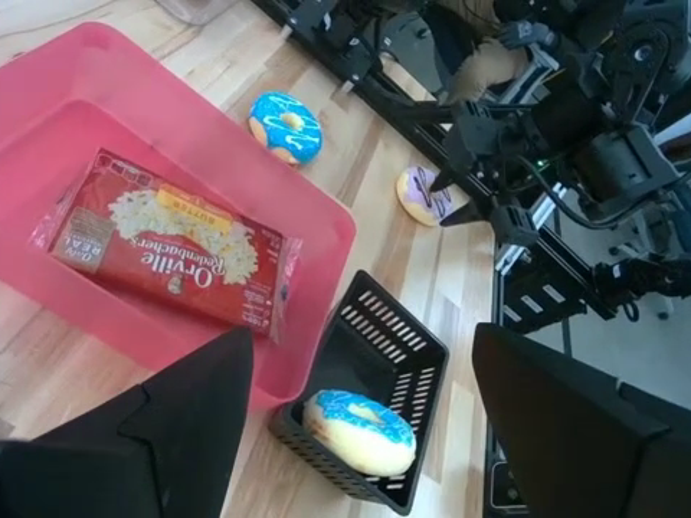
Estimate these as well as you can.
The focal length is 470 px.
I need the length of the blue-iced donut. (in inches) Tell me briefly.
Around 3.2 inches long.
Do you know how wide the blue-iced donut is? (in inches) Tell me briefly.
Looks like 1.9 inches.
Report the longest visible dimension of the popcorn packet. (in inches) Tell me briefly.
6.9 inches or so.
What's the distance to the blue-iced donut from the camera position? (in inches) Tell me briefly.
Looks like 12.1 inches.
